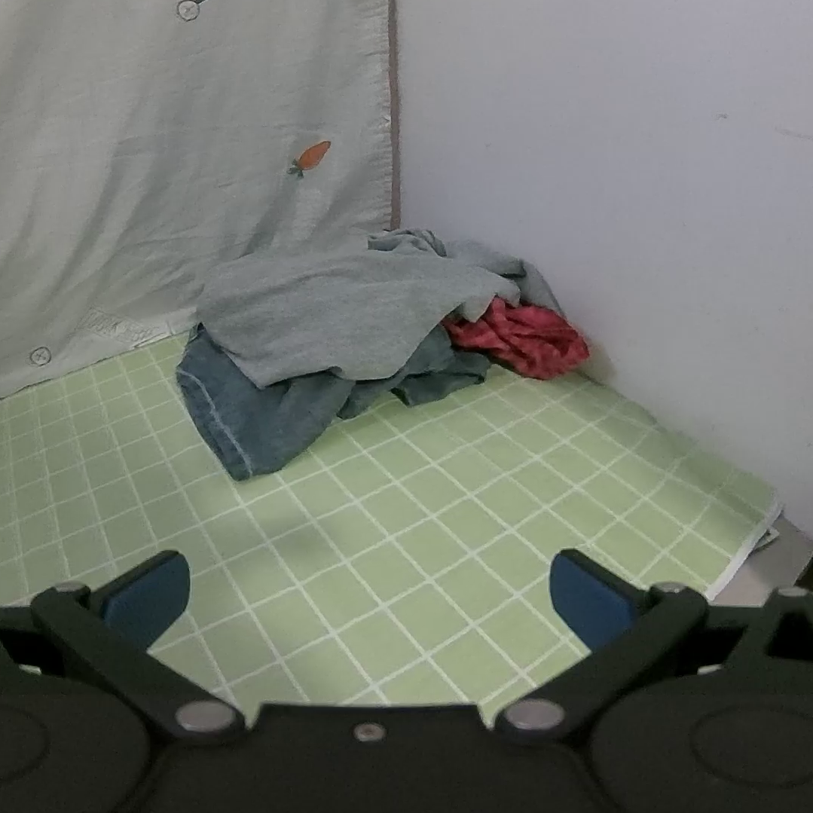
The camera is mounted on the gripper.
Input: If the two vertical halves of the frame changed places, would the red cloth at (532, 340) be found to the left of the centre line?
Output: Yes.
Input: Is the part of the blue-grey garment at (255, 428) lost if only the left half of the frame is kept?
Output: No.
